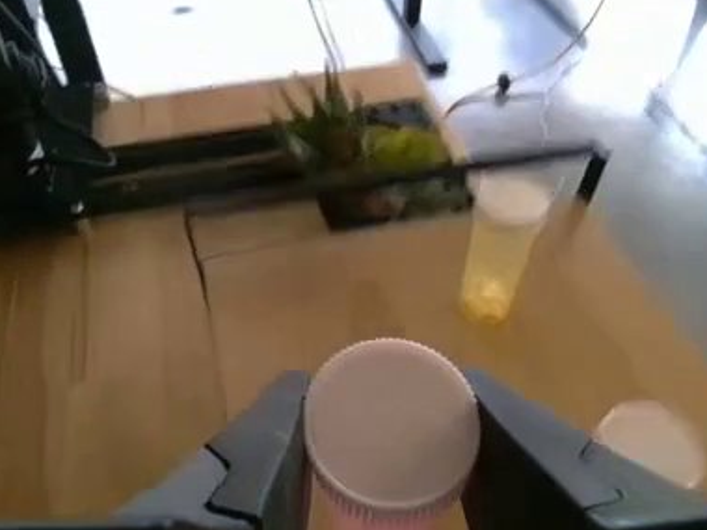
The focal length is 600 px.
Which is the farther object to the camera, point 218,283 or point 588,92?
point 588,92

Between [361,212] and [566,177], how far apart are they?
15.9 cm

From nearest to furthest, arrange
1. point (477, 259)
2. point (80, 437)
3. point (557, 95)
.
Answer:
point (477, 259), point (80, 437), point (557, 95)

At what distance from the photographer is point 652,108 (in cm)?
219.9

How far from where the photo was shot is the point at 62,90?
608 millimetres

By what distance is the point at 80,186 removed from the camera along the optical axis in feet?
1.655

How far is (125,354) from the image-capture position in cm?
42.0

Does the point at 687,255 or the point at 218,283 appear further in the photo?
the point at 687,255

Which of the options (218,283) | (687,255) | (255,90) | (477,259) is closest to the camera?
(477,259)

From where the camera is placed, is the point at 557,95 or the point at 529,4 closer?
the point at 557,95

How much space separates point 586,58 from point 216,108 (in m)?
2.198

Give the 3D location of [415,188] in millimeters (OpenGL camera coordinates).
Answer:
(45, 55, -442)

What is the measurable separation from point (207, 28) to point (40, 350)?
2.449m

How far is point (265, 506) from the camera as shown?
59 millimetres

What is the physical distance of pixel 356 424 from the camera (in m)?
0.083

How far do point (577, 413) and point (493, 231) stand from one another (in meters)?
0.078

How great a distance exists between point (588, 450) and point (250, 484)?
4.1 centimetres

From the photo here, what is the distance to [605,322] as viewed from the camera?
26.4 cm

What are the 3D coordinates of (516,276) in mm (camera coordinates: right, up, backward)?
(66, -5, -246)

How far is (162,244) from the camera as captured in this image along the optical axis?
1.623ft

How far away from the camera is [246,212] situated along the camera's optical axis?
523 mm

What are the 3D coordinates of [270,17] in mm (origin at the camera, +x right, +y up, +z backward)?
(-365, 1082, -2659)

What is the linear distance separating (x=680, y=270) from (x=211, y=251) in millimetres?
1542
